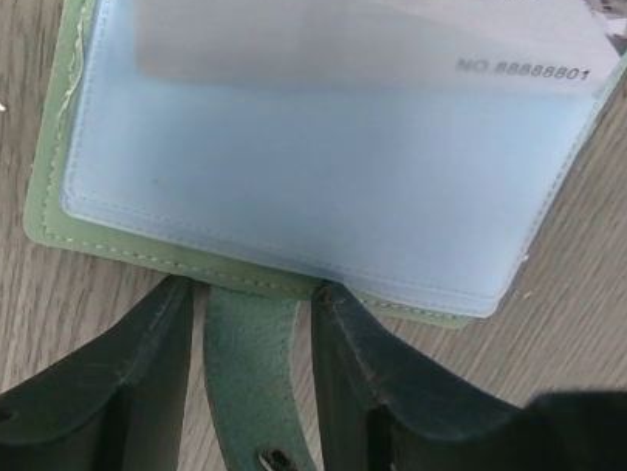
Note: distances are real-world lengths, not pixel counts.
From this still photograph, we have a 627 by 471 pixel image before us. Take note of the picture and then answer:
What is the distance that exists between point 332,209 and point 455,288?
0.03 metres

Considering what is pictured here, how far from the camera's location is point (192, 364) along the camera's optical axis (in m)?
0.16

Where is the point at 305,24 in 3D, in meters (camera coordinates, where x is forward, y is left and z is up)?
(0.110, 0.001, 0.035)

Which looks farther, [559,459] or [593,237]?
[593,237]

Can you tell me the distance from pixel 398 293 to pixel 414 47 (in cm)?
5.1

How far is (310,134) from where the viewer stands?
12.1cm

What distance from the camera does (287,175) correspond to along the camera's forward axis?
124mm

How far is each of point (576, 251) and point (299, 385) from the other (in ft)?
0.24

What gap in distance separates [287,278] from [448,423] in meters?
0.07

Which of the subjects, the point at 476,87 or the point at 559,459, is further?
the point at 476,87

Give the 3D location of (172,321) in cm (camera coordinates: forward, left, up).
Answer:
(11.4, 2.4, -1.5)

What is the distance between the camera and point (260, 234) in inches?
5.11

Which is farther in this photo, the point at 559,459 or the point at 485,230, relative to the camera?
the point at 485,230

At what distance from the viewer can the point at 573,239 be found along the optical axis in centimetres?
16.1

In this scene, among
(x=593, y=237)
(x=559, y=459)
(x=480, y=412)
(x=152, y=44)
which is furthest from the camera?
(x=593, y=237)

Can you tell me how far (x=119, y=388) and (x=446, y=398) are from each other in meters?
0.04

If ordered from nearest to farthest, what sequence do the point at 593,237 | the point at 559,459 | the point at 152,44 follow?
the point at 559,459
the point at 152,44
the point at 593,237

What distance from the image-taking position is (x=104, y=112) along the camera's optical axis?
0.373 ft

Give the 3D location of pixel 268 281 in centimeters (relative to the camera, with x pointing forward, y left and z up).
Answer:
(14.1, 1.0, -1.0)

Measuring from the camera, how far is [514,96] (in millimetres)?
123

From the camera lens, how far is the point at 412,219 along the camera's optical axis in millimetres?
133

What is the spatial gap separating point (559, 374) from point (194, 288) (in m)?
0.10

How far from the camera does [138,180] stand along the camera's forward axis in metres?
0.12
